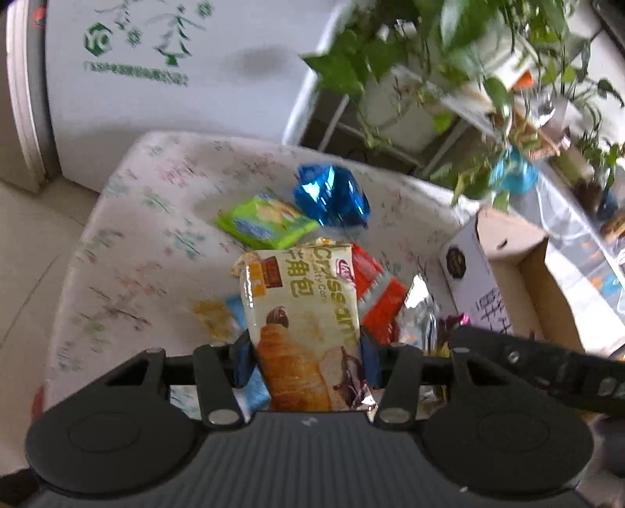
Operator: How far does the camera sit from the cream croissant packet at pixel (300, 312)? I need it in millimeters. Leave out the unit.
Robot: 132
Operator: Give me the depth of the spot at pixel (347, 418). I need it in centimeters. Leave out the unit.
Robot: 6.1
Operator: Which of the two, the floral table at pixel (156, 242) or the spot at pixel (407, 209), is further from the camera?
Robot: spot at pixel (407, 209)
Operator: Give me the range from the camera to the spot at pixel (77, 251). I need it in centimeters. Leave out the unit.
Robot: 18.9
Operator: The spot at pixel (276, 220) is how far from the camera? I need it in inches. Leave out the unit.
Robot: 10.3
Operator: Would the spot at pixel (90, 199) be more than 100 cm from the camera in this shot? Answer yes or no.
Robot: no
